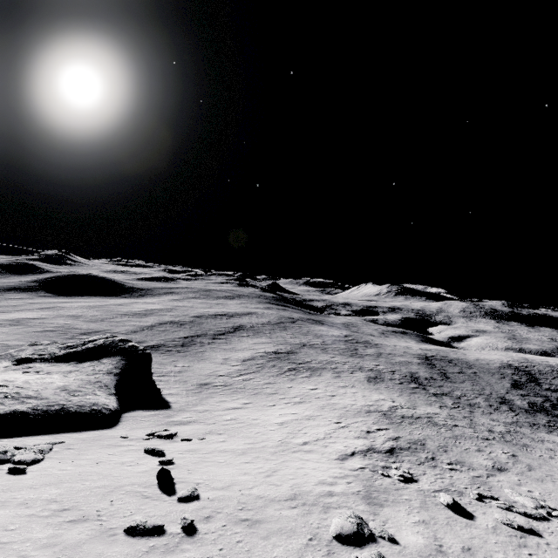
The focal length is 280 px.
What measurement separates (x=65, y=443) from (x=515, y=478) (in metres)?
27.6

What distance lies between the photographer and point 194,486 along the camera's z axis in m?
11.5

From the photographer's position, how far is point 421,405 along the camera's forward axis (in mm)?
32281

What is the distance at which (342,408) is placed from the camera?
27984 mm

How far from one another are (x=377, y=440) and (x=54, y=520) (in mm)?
19560

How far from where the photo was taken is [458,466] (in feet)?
60.3

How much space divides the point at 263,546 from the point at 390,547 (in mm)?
4339

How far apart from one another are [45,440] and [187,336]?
45.1 metres

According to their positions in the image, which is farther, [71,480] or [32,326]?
[32,326]

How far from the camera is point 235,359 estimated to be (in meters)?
48.4

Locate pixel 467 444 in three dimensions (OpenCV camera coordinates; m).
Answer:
(15.24, 13.34, 22.53)

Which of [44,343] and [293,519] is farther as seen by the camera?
[44,343]

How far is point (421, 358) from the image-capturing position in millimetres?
57500

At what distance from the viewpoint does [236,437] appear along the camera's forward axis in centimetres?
1961

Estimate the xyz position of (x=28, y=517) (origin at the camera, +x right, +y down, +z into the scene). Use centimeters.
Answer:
(-759, 722, 845)

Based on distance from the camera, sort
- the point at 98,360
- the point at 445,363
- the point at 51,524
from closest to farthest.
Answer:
the point at 51,524 < the point at 98,360 < the point at 445,363

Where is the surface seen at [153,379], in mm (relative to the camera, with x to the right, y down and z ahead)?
(-17004, 13592, 37656)

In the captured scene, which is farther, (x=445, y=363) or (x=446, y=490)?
(x=445, y=363)

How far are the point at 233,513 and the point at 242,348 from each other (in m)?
45.8

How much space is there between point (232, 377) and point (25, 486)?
30.5 meters

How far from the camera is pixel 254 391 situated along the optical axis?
33.8 m

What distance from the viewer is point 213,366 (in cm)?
4450

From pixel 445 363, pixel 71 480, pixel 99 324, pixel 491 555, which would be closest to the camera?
pixel 491 555
